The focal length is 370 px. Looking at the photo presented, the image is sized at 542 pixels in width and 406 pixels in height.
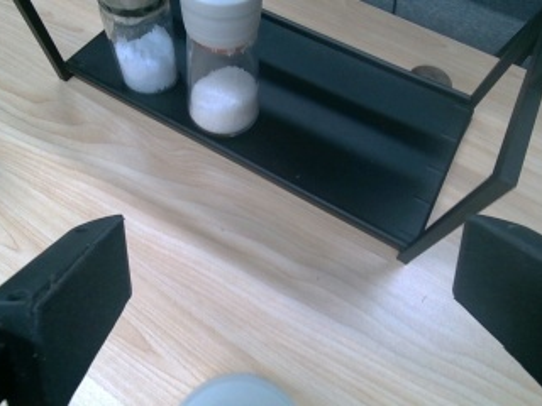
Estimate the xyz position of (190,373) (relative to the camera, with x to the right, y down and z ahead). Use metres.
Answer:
(-0.064, 0.136, 0.291)

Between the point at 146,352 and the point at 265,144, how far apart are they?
22.9cm

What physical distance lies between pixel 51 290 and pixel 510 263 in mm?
89

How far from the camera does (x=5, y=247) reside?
1.064 ft

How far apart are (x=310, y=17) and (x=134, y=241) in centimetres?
38.7

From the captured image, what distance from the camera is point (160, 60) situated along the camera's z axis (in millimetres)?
373

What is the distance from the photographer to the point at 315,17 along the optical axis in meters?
0.51

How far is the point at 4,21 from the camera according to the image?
461mm

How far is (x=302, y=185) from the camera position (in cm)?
37.2

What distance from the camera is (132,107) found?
1.337 ft

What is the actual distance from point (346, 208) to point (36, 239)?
0.966ft

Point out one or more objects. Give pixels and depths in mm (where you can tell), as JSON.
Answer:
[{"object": "white-capped jar", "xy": [224, 71], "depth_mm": 311}, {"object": "clear-lidded jar", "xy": [143, 41]}]

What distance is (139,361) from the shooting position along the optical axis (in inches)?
11.45

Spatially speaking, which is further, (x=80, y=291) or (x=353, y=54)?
(x=353, y=54)

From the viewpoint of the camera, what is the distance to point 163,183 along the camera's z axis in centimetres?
37.0

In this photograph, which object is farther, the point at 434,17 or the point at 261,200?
the point at 434,17

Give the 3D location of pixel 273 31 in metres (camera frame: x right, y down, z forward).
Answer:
(0.003, -0.223, 0.478)

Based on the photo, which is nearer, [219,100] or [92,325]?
[92,325]
